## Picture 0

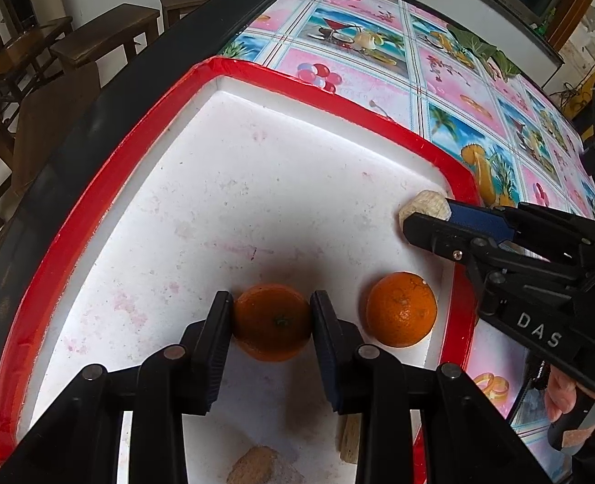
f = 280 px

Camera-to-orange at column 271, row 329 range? About 4.1 inches from the camera.
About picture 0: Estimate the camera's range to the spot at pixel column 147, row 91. Somewhere near 6.5 inches.
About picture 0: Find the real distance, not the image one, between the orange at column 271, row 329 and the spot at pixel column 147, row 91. Roughly 7.4 inches.
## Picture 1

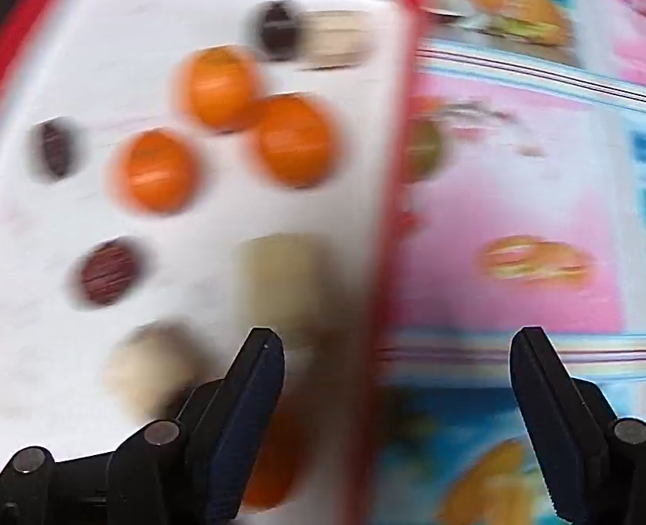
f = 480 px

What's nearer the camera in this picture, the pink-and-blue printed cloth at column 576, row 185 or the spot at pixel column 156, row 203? The spot at pixel column 156, row 203 is nearer.
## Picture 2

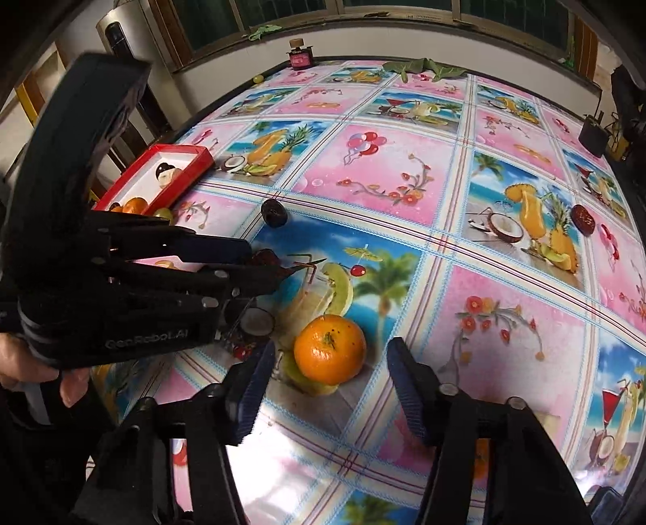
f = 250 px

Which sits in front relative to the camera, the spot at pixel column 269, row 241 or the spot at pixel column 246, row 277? I'd say the spot at pixel column 246, row 277.
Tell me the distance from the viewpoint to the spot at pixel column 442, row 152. 8.2 inches.
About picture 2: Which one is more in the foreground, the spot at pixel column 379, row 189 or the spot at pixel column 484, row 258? The spot at pixel column 484, row 258 is closer.
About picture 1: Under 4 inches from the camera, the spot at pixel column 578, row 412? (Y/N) Y
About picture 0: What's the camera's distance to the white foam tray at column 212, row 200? Approximately 5.8 inches.
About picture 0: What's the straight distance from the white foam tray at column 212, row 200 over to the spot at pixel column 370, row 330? It's about 4.2 inches.
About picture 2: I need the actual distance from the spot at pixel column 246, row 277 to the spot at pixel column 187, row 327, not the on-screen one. Roughly 2.3 inches in a straight line.
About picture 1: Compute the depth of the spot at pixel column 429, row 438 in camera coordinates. Roughly 6.9 inches from the viewpoint.
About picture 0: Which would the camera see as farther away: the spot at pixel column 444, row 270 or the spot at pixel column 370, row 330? The spot at pixel column 444, row 270 sits farther back.
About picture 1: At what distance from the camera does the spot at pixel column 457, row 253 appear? Around 7.8 inches.
